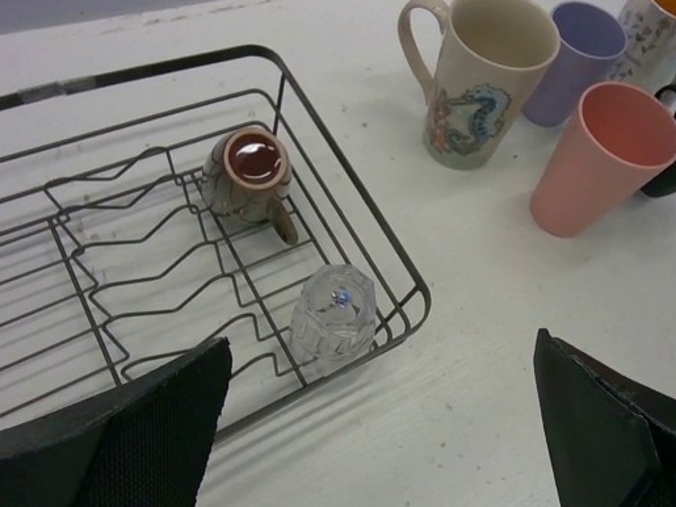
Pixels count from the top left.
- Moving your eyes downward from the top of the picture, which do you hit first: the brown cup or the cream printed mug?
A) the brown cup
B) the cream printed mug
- B) the cream printed mug
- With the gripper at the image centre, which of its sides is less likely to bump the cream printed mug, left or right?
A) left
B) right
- A) left
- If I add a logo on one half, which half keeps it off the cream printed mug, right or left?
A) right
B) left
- B) left
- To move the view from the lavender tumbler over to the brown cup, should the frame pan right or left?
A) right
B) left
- B) left
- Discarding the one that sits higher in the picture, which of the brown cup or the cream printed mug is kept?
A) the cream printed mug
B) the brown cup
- B) the brown cup
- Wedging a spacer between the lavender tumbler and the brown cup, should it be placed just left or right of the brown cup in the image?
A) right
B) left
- A) right
